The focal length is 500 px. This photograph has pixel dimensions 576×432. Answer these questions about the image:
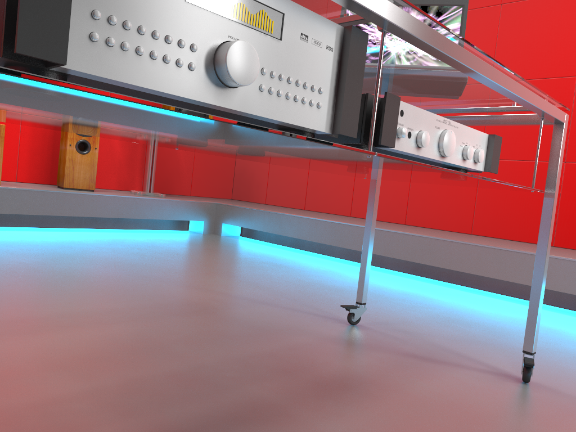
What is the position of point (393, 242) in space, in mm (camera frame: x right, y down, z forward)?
(589, 146, 2785)

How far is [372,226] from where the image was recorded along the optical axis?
1.60 meters

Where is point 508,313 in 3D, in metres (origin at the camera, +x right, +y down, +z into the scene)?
(0.93, 0.41, 2.09)

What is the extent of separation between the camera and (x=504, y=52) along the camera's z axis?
3190 mm

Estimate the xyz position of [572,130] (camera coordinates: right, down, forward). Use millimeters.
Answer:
(1656, -499, 2900)

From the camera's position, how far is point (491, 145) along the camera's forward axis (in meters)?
1.01

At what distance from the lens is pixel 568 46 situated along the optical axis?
293 cm

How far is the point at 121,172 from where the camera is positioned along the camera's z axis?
416 cm

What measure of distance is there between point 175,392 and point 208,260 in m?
1.67

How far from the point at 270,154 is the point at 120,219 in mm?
2892

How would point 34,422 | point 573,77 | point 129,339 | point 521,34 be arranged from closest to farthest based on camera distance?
point 34,422
point 129,339
point 573,77
point 521,34

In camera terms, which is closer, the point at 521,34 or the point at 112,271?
the point at 112,271

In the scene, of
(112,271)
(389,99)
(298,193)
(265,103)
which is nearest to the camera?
(265,103)

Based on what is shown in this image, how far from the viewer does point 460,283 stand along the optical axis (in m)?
2.71

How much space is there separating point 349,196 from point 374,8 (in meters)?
3.40

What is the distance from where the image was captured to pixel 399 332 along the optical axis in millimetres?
1594

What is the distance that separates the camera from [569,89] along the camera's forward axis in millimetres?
2920

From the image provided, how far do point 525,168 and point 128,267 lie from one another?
2.39 metres

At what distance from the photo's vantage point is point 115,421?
0.83m

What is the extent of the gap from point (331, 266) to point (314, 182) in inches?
59.8

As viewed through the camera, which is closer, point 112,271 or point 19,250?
point 112,271

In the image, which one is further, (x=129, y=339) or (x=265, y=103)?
(x=129, y=339)

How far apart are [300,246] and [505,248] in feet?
4.97
